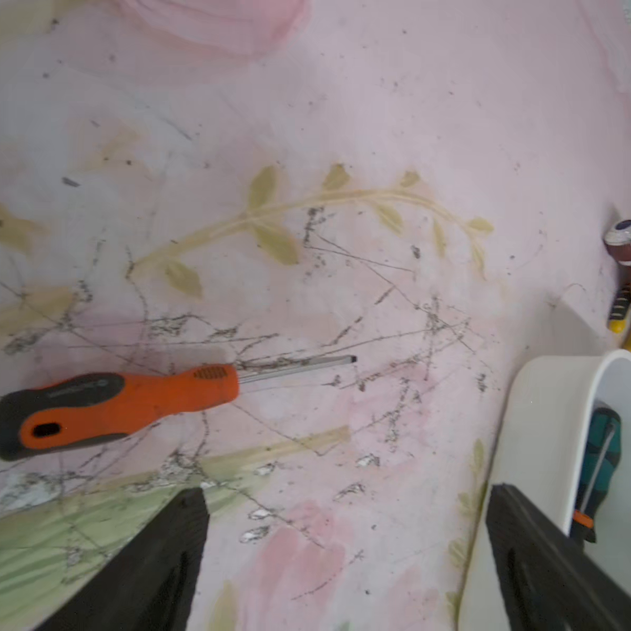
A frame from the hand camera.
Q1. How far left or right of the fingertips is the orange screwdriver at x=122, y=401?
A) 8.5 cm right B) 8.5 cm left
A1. B

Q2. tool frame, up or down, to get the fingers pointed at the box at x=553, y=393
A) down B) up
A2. A

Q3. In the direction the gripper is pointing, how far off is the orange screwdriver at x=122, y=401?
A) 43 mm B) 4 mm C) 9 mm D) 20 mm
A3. A

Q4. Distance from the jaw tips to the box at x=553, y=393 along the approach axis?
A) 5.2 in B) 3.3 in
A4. A

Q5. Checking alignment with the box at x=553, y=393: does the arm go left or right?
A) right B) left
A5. A

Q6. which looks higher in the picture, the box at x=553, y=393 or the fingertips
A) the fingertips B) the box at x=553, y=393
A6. B

